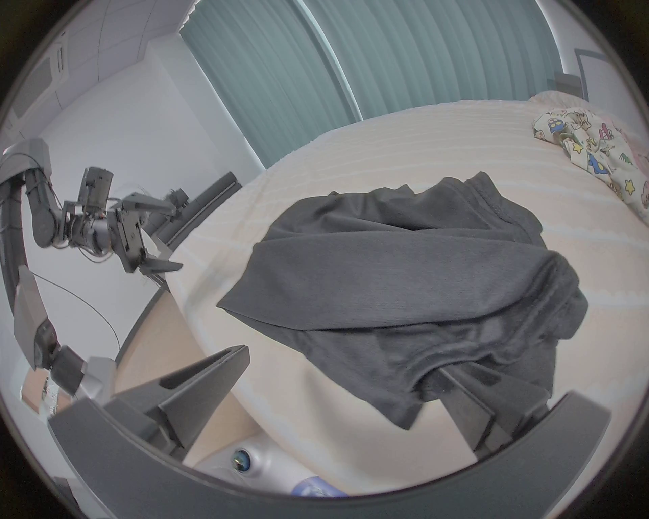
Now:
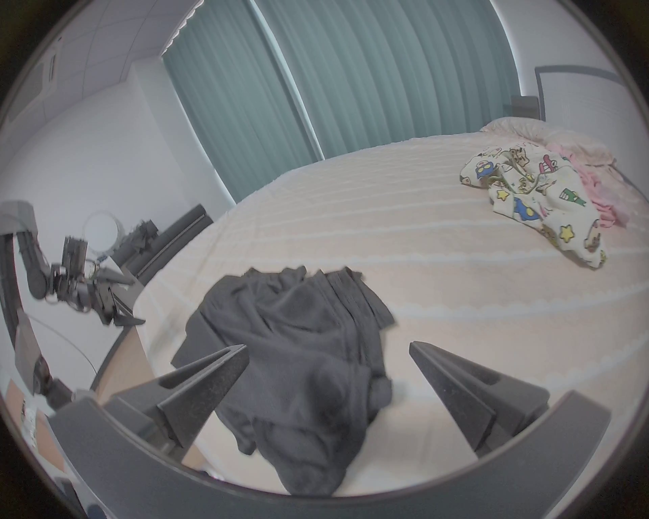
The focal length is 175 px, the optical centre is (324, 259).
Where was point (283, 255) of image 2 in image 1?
[363, 185]
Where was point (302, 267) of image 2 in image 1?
[405, 185]
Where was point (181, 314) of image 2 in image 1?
[230, 256]
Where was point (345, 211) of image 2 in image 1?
[424, 149]
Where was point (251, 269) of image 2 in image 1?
[334, 192]
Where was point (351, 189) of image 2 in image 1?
[418, 134]
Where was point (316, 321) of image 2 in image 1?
[467, 225]
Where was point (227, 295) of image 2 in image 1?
[308, 217]
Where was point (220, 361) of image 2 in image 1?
on the gripper
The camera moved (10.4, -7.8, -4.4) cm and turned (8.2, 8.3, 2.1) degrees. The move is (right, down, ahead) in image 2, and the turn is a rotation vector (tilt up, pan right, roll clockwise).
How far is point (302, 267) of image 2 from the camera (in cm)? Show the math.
In image 1: (405, 185)
Lens distortion: too large to triangulate
Estimated depth ≈ 27.4 cm
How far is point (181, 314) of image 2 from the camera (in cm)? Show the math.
In image 1: (230, 256)
Lens distortion: too large to triangulate
Estimated depth ≈ 32.0 cm
